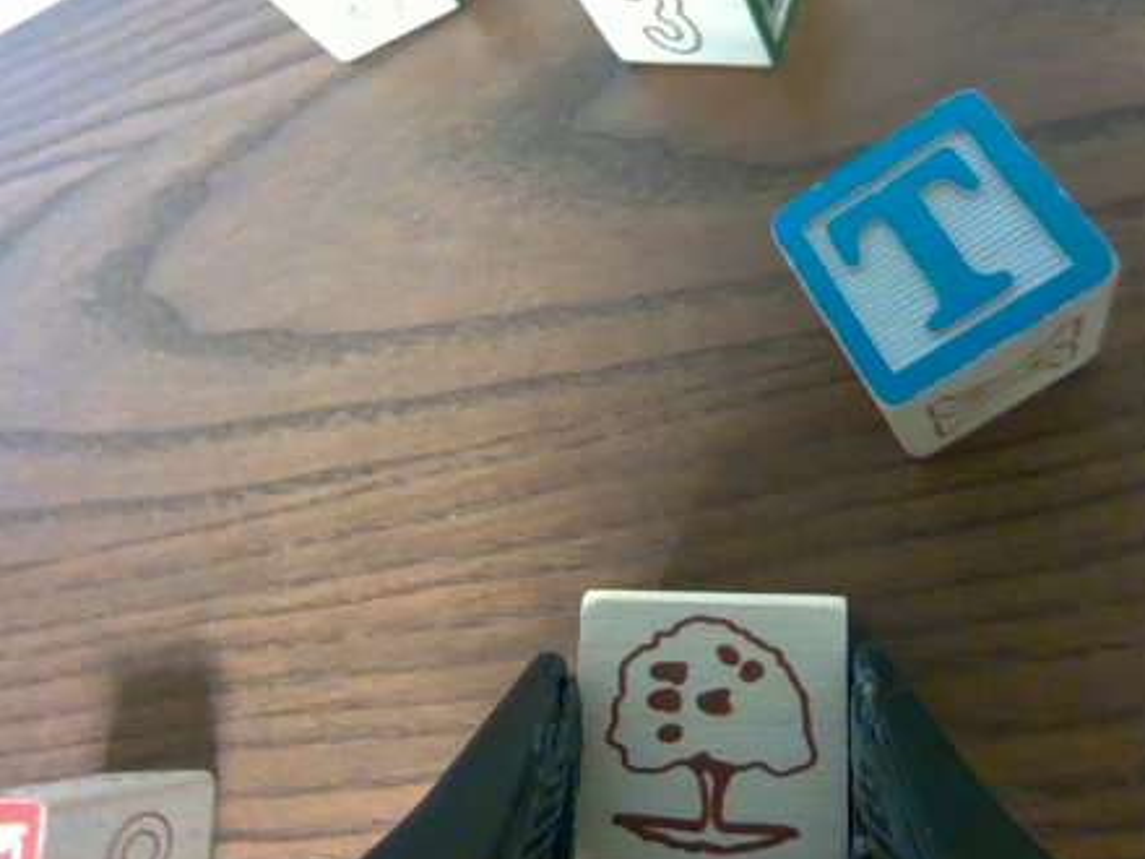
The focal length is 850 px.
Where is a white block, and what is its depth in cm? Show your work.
Pixel: (685, 6)
Edges: (589, 10), (792, 10)
Apparent size = 792 - 589 = 203 px
Real size ≈ 3.4 cm
Distance from the camera = focal length × real size / apparent size = 850 × 3.4 / 203 = 14.2 cm
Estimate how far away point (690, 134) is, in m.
0.149
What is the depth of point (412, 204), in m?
0.168
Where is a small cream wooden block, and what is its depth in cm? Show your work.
Pixel: (714, 795)
Edges: (586, 739), (847, 739)
Apparent size = 847 - 586 = 261 px
Real size ≈ 2.7 cm
Distance from the camera = focal length × real size / apparent size = 850 × 2.7 / 261 = 8.8 cm
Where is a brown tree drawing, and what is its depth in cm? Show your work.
Pixel: (714, 698)
Edges: (607, 735), (813, 735)
Apparent size = 813 - 607 = 206 px
Real size ≈ 2.1 cm
Distance from the camera = focal length × real size / apparent size = 850 × 2.1 / 206 = 8.7 cm
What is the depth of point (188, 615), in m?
0.162
